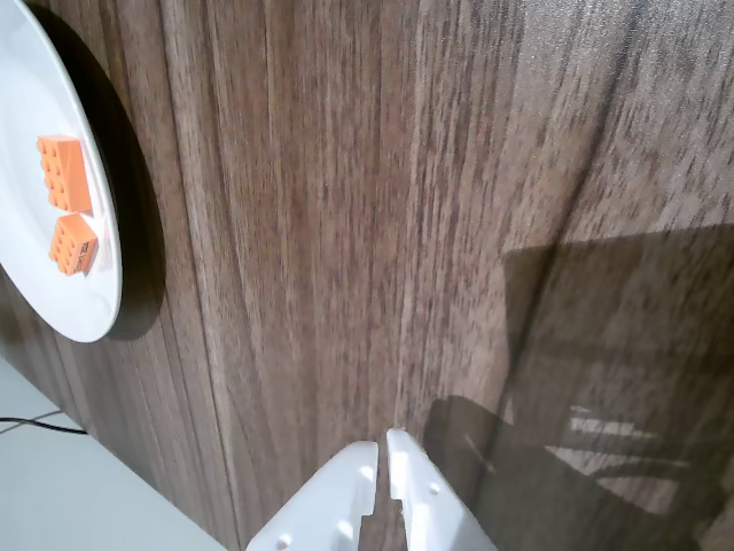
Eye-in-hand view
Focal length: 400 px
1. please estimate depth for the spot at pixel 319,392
17.2 cm
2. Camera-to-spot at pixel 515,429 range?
12.4 cm
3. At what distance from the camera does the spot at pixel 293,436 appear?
19.5 cm
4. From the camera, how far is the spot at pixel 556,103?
8.9 cm
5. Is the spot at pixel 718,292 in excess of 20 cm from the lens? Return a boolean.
false
